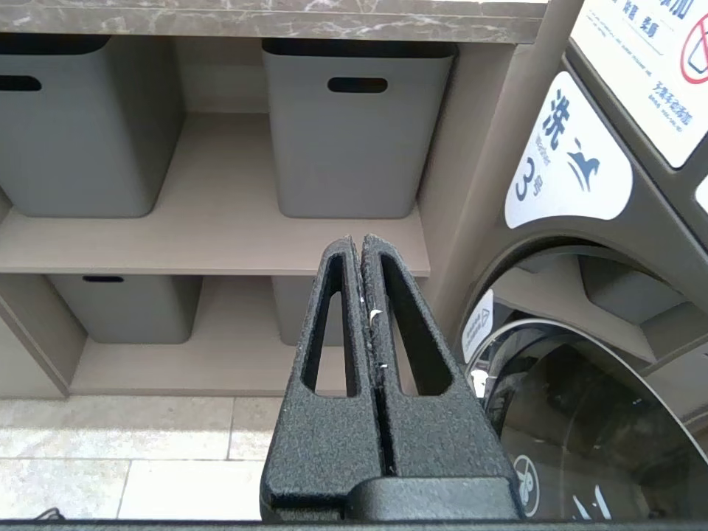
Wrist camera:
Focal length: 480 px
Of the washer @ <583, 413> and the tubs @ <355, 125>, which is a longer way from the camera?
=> The tubs.
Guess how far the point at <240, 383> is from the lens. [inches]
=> ~41.3 in.
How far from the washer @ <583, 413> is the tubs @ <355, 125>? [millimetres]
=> ~467 mm.
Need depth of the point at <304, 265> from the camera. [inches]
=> ~29.9 in.
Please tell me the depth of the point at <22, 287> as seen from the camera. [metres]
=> ~0.812 m.
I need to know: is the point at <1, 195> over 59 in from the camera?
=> Nope.
